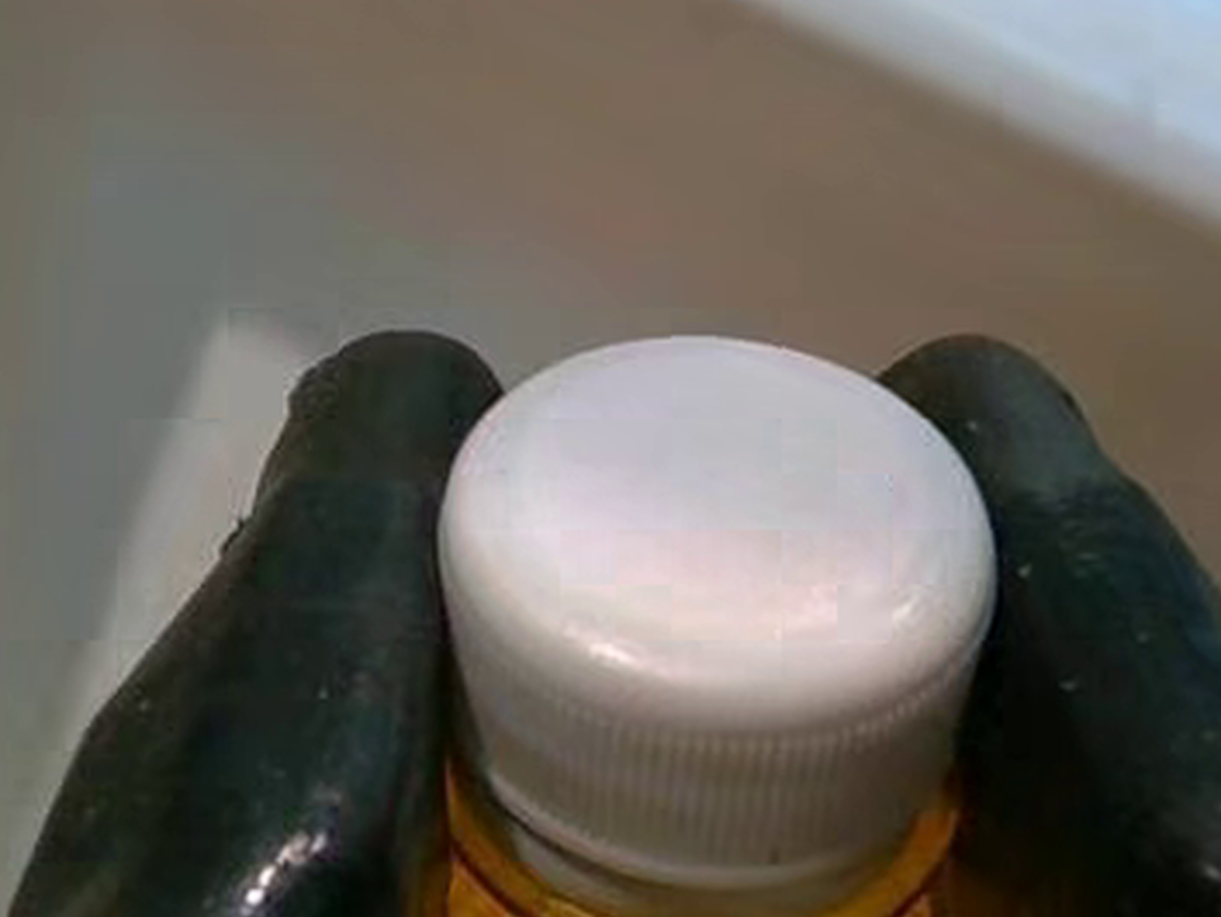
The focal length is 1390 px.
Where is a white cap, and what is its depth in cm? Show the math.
Pixel: (717, 555)
Opposite edges: (451, 629), (984, 629)
Size in pixels = 984 - 451 = 533 px
Real size: about 2.6 cm
Distance from the camera = focal length * real size / size in pixels = 1390 * 2.6 / 533 = 6.8 cm
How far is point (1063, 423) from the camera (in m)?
0.080
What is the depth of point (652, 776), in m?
0.062
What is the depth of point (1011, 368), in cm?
8.6
